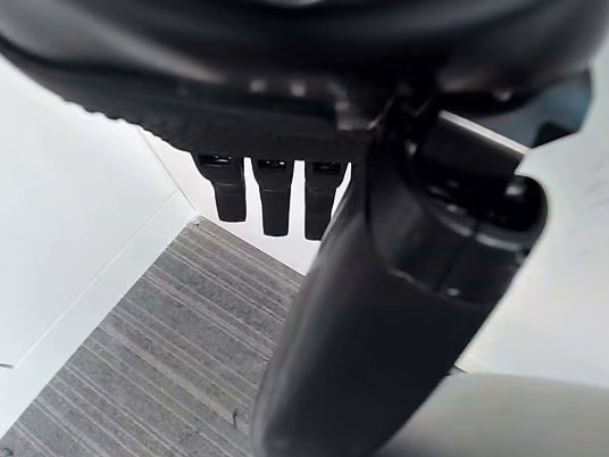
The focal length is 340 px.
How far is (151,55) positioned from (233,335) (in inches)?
29.02

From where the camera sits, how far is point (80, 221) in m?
0.553

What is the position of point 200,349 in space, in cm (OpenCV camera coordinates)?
(-21.6, 25.2, 72.9)

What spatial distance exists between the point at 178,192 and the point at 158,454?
499 millimetres

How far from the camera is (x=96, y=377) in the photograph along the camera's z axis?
0.728m

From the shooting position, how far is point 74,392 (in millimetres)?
718

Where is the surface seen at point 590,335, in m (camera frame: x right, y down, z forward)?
(0.289, 0.108, 0.330)

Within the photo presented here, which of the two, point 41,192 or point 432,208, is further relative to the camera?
point 41,192

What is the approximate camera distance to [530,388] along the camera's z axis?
0.307ft

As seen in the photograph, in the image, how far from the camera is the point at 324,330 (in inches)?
2.62

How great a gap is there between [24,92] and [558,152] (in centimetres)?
52.2

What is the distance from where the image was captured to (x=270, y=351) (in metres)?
0.708

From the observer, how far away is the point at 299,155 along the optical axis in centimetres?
8.5

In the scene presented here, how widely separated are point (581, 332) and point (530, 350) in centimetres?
13.4

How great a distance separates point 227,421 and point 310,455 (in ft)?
2.212

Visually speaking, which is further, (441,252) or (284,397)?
(284,397)

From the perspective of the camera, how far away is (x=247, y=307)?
757 mm

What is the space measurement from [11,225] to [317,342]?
0.552m

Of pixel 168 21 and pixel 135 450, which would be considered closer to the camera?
pixel 168 21

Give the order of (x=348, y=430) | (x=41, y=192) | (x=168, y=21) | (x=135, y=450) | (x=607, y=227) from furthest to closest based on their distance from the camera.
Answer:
(x=135, y=450) > (x=41, y=192) > (x=607, y=227) > (x=348, y=430) > (x=168, y=21)

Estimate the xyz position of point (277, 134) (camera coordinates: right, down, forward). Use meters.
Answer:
(-0.005, -0.018, 0.067)

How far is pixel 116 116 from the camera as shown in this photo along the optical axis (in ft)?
0.222

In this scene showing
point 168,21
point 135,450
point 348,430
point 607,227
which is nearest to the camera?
point 168,21
